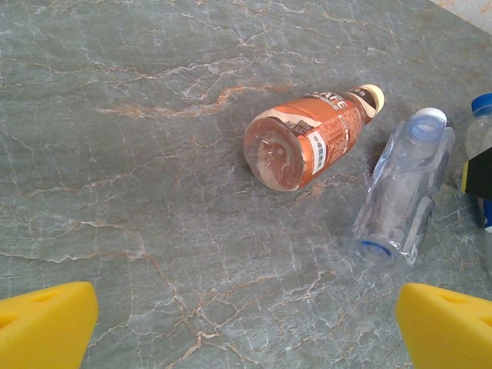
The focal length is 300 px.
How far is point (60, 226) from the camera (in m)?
0.180
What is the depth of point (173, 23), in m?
0.254
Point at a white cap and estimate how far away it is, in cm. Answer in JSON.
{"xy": [433, 111], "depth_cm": 30.4}
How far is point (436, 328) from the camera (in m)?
0.077
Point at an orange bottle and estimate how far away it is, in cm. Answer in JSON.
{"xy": [294, 140], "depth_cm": 19.1}
